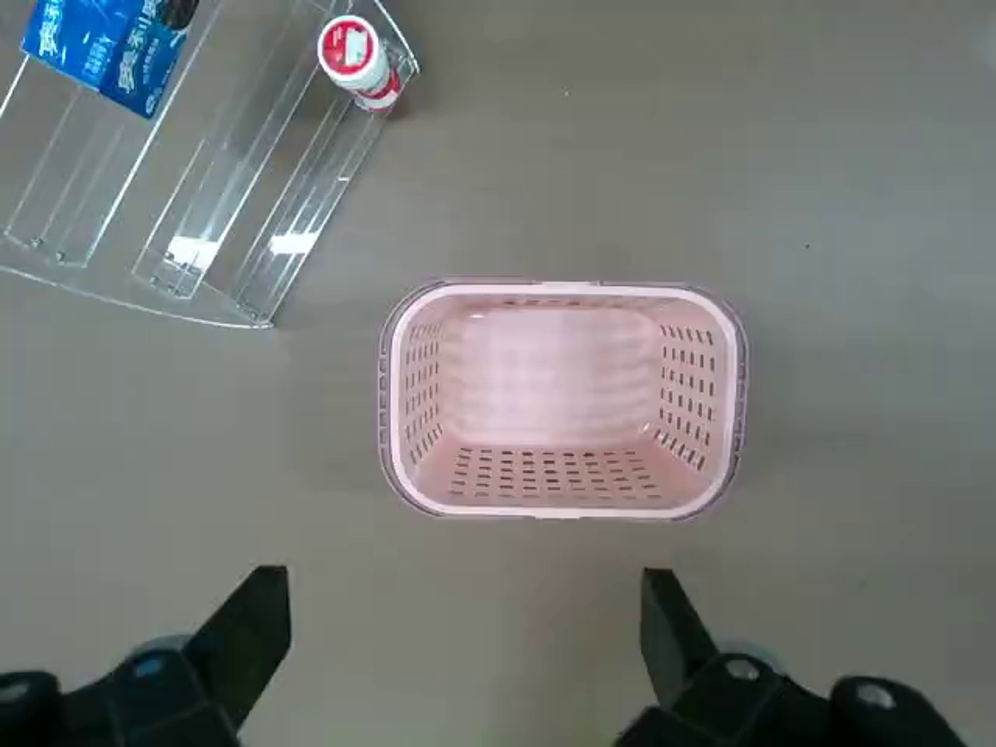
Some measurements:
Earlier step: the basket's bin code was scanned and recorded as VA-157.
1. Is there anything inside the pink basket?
No, it's empty.
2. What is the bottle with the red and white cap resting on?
The clear plastic rack
3. How far sideways, vertically and forward or back is the blue packet at (x=100, y=47) from the tool tip? Round it.
left 10 inches, up 9 inches, forward 10 inches
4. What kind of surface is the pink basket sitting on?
A plain grey-brown surface
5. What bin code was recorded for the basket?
VA-157
